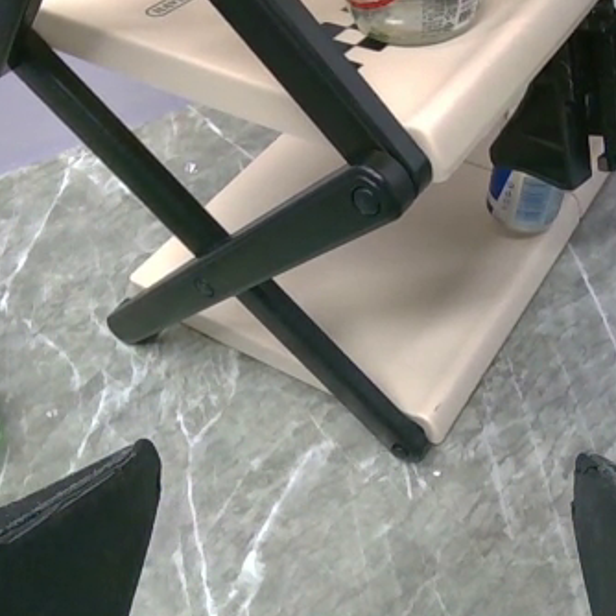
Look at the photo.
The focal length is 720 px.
Would the NumPy slice img[:, img.shape[1] // 2:] include the bottom tier? -> yes
Which side of the bottom tier would you tap to send it toward the middle of the picture, left or right? -> right
